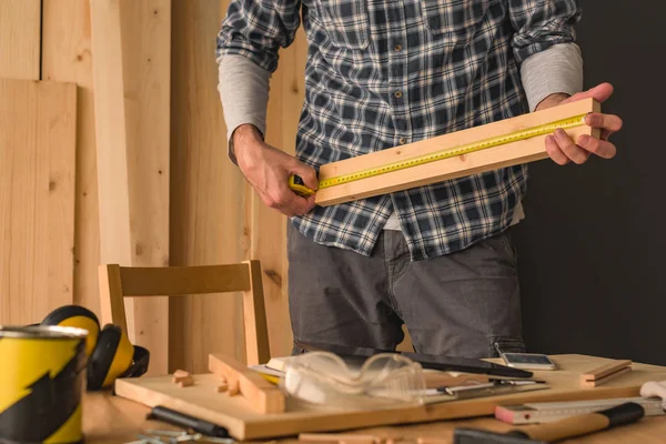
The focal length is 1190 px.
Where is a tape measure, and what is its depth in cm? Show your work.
Location: (437, 155)
Edges: (291, 189), (584, 120)
Span in pixels = sqrt((584 - 291)^2 + (189 - 120)^2) = 301 px
Real span ≈ 52.3 cm
Distance from the camera = focal length * real span / span in pixels = 1190 * 52.3 / 301 = 206.8 cm
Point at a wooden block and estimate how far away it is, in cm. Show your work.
Location: (451, 163)
Edges: (318, 192), (599, 110)
Span in pixels = sqrt((599 - 318)^2 + (192 - 110)^2) = 293 px
Real span ≈ 51.8 cm
Distance from the camera = focal length * real span / span in pixels = 1190 * 51.8 / 293 = 210.4 cm
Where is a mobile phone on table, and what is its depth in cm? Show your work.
Location: (528, 361)
Edges: (500, 355), (556, 366)
Span in pixels = sqrt((556 - 500)^2 + (366 - 355)^2) = 57 px
Real span ≈ 9.1 cm
Distance from the camera = focal length * real span / span in pixels = 1190 * 9.1 / 57 = 190.0 cm
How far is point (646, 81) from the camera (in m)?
3.000
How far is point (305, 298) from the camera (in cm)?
235.3
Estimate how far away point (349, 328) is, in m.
2.326
